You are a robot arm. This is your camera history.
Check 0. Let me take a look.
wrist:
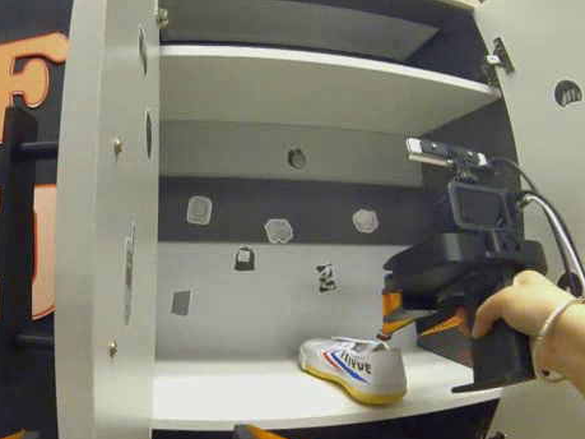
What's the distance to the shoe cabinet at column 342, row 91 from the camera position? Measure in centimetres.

approximately 57 centimeters

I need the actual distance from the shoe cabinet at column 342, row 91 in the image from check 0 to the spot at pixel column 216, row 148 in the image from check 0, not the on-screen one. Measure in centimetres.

approximately 25 centimeters

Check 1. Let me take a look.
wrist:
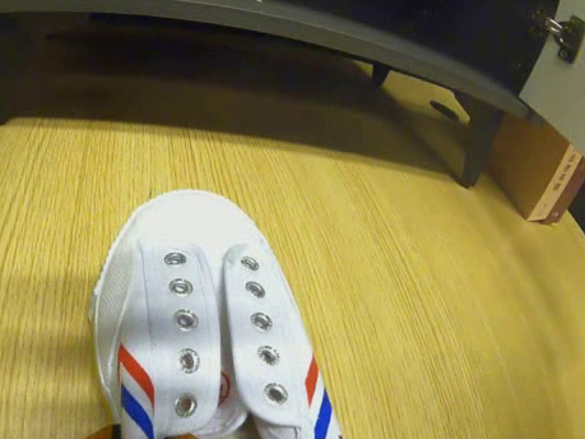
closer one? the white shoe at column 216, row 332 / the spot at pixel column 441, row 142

the white shoe at column 216, row 332

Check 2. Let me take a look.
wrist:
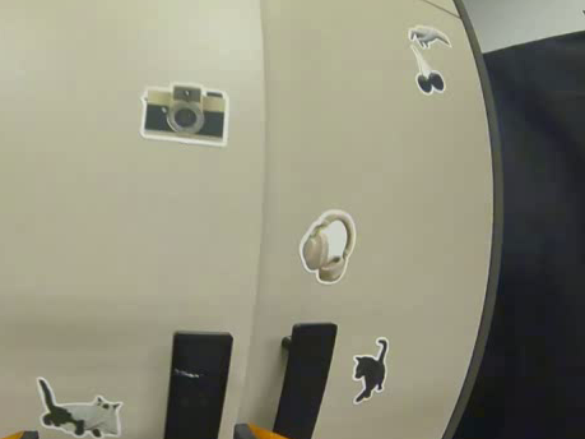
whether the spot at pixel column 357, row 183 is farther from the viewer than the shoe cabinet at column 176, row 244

yes

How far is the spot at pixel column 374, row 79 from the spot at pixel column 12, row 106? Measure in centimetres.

approximately 27 centimeters

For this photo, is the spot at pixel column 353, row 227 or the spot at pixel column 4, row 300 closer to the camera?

the spot at pixel column 4, row 300

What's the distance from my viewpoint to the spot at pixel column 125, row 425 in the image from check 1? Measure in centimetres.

approximately 10 centimeters

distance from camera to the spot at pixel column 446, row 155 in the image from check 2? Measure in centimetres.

approximately 36 centimeters

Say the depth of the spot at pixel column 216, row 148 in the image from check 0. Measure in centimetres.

approximately 68 centimeters

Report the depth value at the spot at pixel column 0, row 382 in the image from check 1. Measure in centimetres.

approximately 12 centimeters

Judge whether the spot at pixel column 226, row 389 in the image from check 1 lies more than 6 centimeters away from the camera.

yes

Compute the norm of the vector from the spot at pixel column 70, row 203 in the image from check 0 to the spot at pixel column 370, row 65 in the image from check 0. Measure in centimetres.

approximately 47 centimeters

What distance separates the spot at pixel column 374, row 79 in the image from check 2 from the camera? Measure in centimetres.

approximately 32 centimeters

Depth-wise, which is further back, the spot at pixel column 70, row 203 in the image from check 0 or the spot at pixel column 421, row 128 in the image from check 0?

the spot at pixel column 421, row 128 in the image from check 0

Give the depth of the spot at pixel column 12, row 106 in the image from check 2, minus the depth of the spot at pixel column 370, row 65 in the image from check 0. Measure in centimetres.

-31 centimeters

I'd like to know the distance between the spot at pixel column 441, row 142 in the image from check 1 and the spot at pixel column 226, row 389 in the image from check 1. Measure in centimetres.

approximately 44 centimeters

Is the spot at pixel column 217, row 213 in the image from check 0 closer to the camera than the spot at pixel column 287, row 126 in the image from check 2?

no

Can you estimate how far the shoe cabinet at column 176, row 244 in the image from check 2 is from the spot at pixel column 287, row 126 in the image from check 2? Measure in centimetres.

approximately 12 centimeters

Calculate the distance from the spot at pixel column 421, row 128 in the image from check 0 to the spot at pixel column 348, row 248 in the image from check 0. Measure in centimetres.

approximately 29 centimeters

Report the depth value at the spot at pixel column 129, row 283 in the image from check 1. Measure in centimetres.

approximately 14 centimeters

